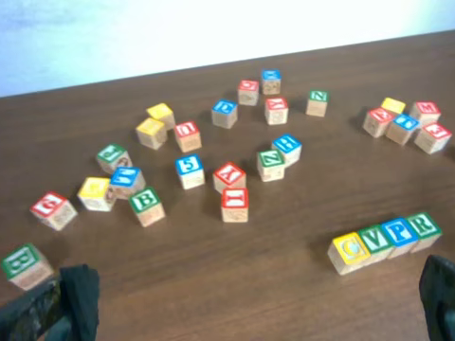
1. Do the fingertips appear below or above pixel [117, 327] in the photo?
above
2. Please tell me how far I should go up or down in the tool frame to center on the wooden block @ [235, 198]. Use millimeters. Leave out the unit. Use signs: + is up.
-120
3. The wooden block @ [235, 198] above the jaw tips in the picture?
yes
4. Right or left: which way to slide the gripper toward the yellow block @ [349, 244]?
right
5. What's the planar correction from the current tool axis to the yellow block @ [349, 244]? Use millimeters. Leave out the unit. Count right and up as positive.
(108, -144)
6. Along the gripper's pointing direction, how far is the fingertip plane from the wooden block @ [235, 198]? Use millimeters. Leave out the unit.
247
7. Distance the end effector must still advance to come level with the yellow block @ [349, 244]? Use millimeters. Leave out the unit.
191
